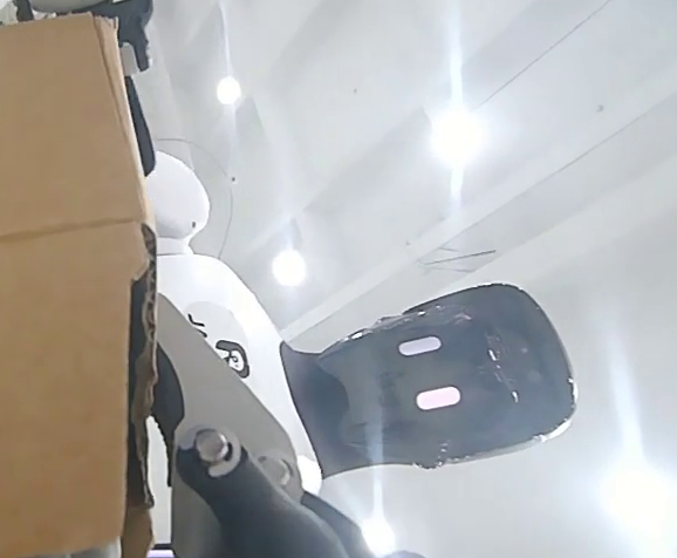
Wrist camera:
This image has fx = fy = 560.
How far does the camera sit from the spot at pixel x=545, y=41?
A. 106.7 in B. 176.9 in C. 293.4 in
B
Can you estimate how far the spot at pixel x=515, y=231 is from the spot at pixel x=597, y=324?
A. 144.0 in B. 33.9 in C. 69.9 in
B
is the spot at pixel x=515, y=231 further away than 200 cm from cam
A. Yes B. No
A
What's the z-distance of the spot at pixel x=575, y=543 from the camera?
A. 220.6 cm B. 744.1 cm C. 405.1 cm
C
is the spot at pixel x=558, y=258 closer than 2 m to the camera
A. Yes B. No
B
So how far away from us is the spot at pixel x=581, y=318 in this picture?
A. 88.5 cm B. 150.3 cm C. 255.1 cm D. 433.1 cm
D
